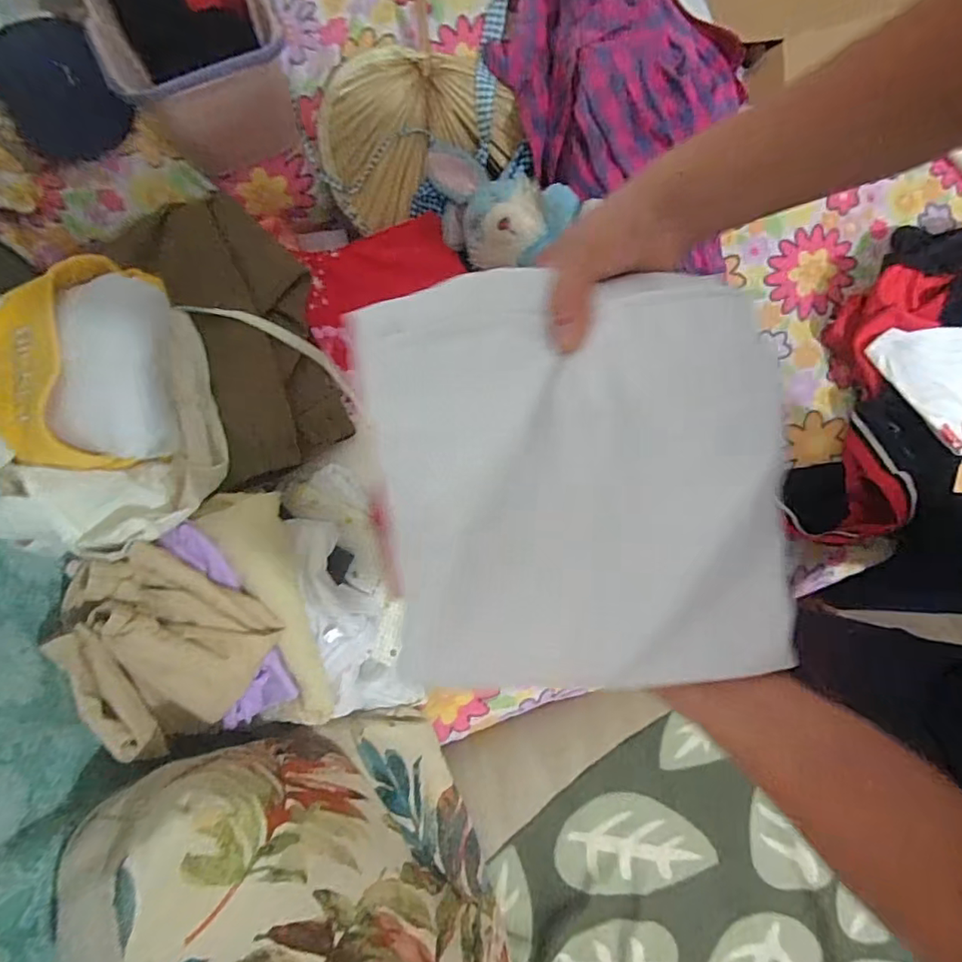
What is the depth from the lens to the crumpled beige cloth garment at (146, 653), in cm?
49.7
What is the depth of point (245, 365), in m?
0.565
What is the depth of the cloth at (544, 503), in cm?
29.1
